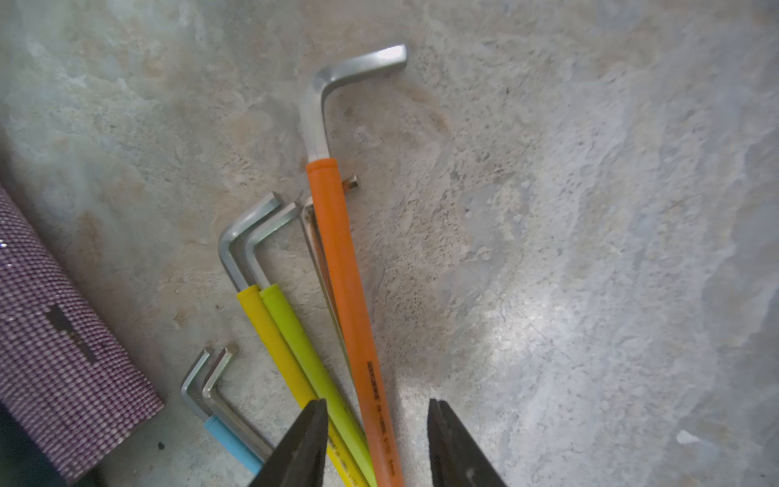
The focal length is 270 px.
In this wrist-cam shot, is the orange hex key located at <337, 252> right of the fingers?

No

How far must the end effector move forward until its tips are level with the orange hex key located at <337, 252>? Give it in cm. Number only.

2.4

